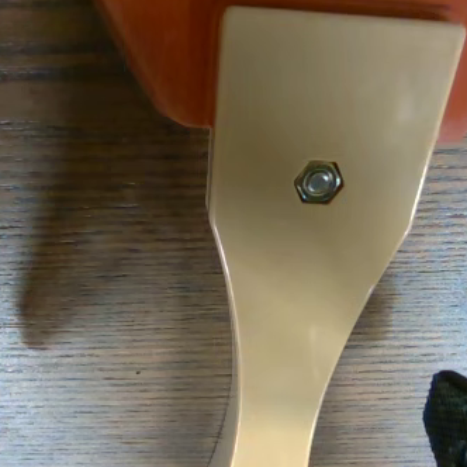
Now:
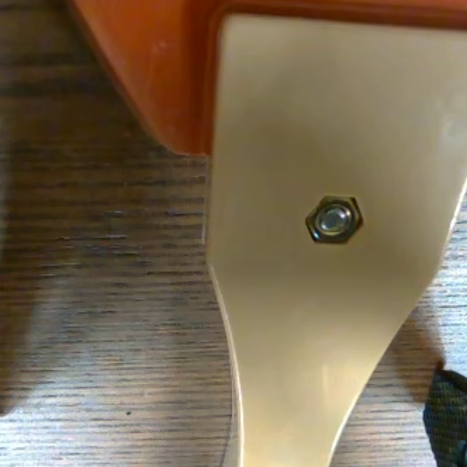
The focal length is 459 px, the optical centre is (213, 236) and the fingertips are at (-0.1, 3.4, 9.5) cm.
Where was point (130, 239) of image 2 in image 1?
[141, 208]
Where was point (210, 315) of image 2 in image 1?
[212, 279]
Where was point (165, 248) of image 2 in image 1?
[173, 216]
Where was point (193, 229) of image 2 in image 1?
[198, 200]
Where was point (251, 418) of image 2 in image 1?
[249, 377]
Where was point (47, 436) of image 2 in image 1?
[63, 395]
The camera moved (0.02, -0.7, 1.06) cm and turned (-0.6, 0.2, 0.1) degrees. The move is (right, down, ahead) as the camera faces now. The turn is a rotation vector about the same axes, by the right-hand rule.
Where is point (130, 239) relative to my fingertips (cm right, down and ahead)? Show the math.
Match in image 1: (141, 208)
Lens distortion: small
Without the rotation = (141, 208) rotated by (0.6, -0.2, -0.1) degrees = (139, 203)
Disparity in y = 203 - 239 = -36 px
Pixels from centre = 203 - 236 = -33 px
Depth = (focal length · move down - pixels from centre · move ahead) / disparity = (459 · (-0.7) - (-33) · 1.06) / (-36) = (-321.3 - (-34.98)) / (-36) = -286.32 / (-36) = 8.0 cm
Right of the camera = (x - centre x) · depth / focal length = (130 - 213) · 8.0 / 459 = -1.4 cm
Down from the camera = (y - centre y) · depth / focal length = (239 - 236) · 8.0 / 459 = 0.1 cm
From the fingertips = (right, down, depth) - fingertips = (-1.4, 0.1, 8.0) - (-0.1, 3.4, 9.5) = (-1.3, -3.3, -1.5) cm
Would the fingertips close on that exact spot? no
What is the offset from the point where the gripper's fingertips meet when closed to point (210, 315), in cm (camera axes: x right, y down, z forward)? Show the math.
Match in image 1: (212, 279)
Lens distortion: small
Without the rotation = (212, 279) rotated by (0.6, -0.2, -0.1) degrees = (210, 274)
Disparity in y = 274 - 315 = -41 px
Pixels from centre = 274 - 236 = 38 px
Depth = (focal length · move down - pixels from centre · move ahead) / disparity = (459 · (-0.7) - 38 · 1.06) / (-41) = (-321.3 - 40.28) / (-41) = -361.58 / (-41) = 8.8 cm
Right of the camera = (x - centre x) · depth / focal length = (210 - 213) · 8.8 / 459 = -0.1 cm
Down from the camera = (y - centre y) · depth / focal length = (315 - 236) · 8.8 / 459 = 1.5 cm
From the fingertips = (right, down, depth) - fingertips = (-0.1, 1.5, 8.8) - (-0.1, 3.4, 9.5) = (0.0, -1.9, -0.7) cm
Would the fingertips close on that exact spot? no
